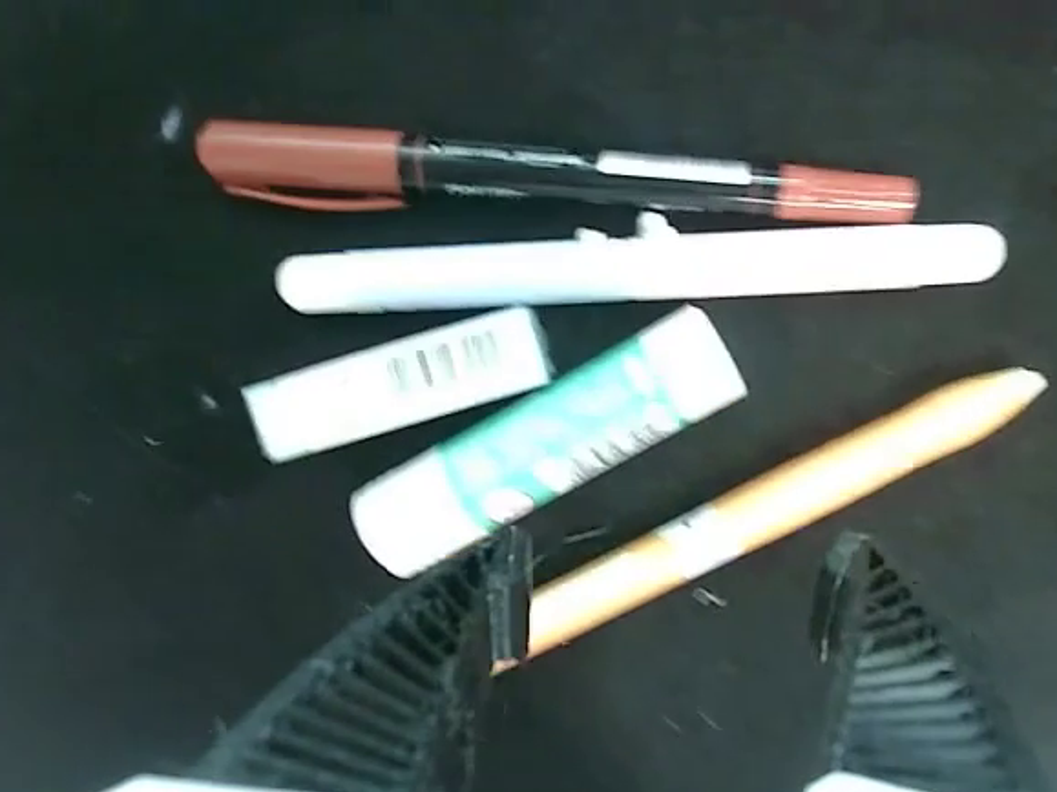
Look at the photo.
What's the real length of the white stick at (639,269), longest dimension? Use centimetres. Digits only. 14.9
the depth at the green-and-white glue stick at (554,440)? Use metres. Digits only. 0.171
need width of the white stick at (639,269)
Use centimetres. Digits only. 1.2
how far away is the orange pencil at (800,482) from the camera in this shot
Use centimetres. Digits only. 17.6
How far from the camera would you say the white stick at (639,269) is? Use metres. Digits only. 0.167
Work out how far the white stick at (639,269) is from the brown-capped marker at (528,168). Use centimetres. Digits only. 3.1
